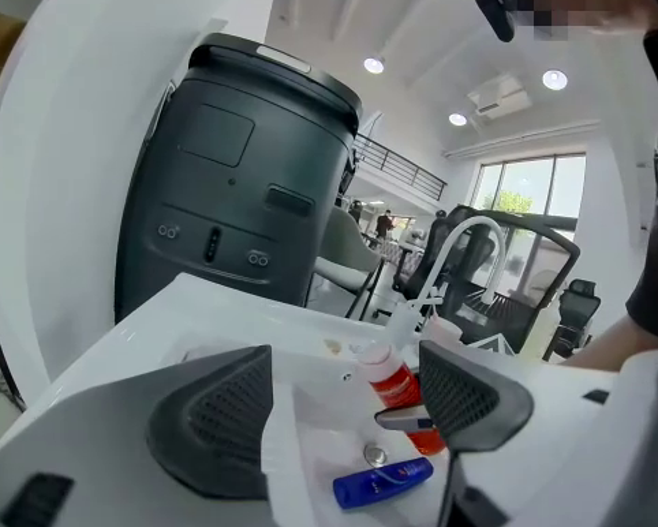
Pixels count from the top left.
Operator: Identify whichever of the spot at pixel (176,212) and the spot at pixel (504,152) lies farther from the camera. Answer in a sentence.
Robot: For the spot at pixel (176,212) versus the spot at pixel (504,152), the deeper object is the spot at pixel (504,152).
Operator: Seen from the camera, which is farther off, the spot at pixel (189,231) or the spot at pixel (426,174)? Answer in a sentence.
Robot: Looking at the spot at pixel (189,231) and the spot at pixel (426,174), the one further back is the spot at pixel (426,174).
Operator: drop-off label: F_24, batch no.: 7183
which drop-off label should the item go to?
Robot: It should go to F_24.
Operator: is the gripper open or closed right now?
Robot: The gripper is open, with its two jaws spread apart.
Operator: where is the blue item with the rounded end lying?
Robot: It's lying in the white sink basin.
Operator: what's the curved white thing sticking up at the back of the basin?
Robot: It looks like a gooseneck faucet.
